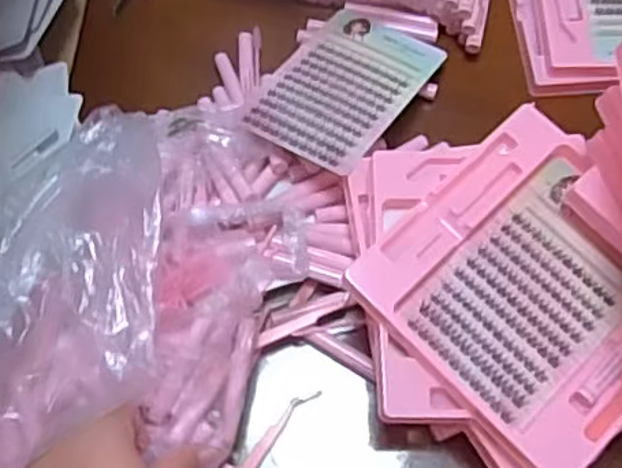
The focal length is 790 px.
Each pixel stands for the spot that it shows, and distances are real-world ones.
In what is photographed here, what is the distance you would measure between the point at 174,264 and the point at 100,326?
106mm

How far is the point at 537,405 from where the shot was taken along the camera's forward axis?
51.4 centimetres

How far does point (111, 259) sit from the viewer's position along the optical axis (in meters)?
0.485

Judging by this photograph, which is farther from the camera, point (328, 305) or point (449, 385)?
point (328, 305)

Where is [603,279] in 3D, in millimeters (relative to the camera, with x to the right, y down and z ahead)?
(200, 31, 547)

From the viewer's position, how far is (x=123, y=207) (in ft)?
1.600

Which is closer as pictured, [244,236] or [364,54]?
[244,236]

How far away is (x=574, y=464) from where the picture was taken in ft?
1.613

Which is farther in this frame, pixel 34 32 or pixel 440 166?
pixel 34 32

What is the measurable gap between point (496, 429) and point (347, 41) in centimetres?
35.8

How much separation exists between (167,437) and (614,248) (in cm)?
32.9

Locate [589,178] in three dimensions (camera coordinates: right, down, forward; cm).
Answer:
(19.1, -3.8, 54.5)

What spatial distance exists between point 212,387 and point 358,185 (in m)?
0.185

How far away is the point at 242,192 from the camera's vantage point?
2.022 feet

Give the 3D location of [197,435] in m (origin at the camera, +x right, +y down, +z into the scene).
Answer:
(-0.077, 0.135, 0.532)

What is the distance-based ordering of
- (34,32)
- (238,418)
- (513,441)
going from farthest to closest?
(34,32) → (238,418) → (513,441)

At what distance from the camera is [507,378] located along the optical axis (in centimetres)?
52.1

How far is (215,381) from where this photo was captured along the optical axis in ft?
1.836

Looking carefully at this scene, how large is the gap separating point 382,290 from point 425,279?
34 millimetres

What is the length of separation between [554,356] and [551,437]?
2.13 inches

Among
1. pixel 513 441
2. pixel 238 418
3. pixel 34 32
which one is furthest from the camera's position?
pixel 34 32

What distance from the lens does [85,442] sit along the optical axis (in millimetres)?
443

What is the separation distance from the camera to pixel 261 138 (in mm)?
633
